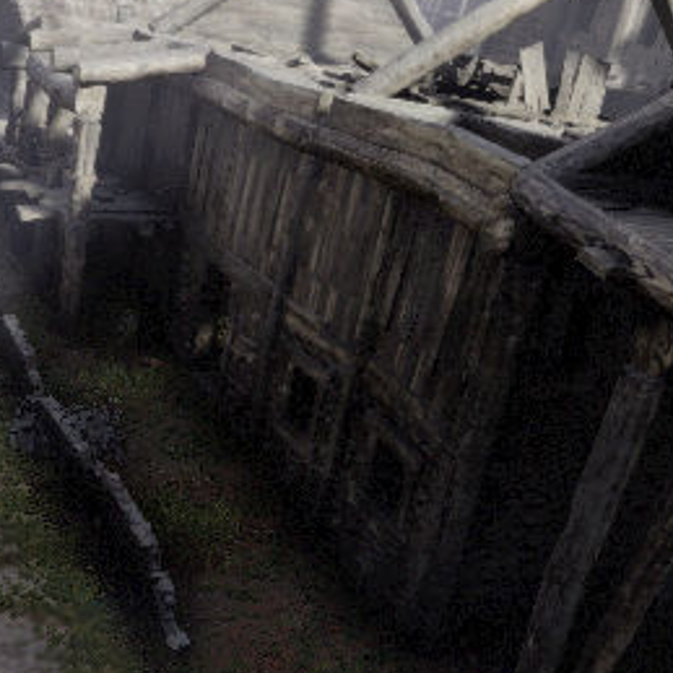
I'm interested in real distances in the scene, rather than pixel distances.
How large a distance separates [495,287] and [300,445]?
467 centimetres

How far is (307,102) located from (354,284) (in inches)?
122

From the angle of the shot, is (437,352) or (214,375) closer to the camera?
(437,352)

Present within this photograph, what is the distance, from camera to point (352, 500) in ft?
38.5

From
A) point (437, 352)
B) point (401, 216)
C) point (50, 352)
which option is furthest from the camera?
point (50, 352)

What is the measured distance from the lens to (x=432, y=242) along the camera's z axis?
10.8 m

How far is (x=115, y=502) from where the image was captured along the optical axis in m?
11.0

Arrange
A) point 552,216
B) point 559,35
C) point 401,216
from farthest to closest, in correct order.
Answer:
point 559,35 > point 401,216 > point 552,216

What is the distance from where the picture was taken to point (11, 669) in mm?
8522

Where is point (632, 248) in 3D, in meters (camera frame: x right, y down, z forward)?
(2.68, -0.71, 8.22)

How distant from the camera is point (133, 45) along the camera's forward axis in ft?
60.0

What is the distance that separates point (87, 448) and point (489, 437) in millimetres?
6062

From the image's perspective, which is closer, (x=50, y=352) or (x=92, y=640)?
(x=92, y=640)

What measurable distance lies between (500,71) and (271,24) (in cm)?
676

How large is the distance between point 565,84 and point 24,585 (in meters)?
12.4

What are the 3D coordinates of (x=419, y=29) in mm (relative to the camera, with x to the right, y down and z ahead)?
(1802, -6768, 21556)

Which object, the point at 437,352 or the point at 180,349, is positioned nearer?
the point at 437,352

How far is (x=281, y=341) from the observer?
1380 centimetres

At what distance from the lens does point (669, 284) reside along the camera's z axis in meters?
7.83

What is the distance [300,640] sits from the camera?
1031 centimetres

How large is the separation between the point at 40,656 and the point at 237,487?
16.8ft

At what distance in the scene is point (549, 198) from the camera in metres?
9.07

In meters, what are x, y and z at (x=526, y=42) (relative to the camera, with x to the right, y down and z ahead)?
(5.69, -8.60, 28.90)
